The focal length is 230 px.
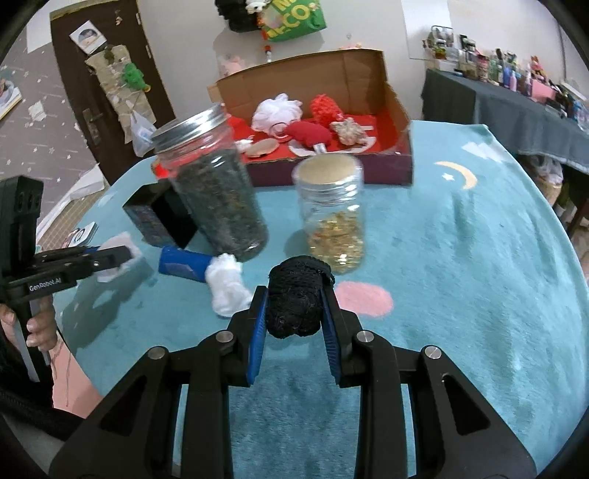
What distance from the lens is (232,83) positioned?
40.5cm

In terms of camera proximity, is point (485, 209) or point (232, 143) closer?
point (232, 143)

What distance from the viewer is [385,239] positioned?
0.177m

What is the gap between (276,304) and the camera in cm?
10.4

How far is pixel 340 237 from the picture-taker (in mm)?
143

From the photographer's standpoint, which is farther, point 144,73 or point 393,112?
point 144,73

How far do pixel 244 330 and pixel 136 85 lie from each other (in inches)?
69.37

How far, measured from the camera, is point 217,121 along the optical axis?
0.125 meters

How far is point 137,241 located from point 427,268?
341 millimetres

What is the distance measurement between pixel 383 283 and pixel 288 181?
160mm

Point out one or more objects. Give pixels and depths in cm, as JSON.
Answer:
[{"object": "teal cloth", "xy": [461, 258], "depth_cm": 14.3}]

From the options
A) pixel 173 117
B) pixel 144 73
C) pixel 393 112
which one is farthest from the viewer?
pixel 173 117

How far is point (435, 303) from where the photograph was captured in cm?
12.7

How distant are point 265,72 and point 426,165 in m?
0.356

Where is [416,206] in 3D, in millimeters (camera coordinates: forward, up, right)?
(195, 28, 120)

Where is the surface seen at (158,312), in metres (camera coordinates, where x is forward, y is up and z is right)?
(0.173, -0.071, -0.122)

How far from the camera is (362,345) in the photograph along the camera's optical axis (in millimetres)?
70

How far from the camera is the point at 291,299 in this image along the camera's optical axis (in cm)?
10.1
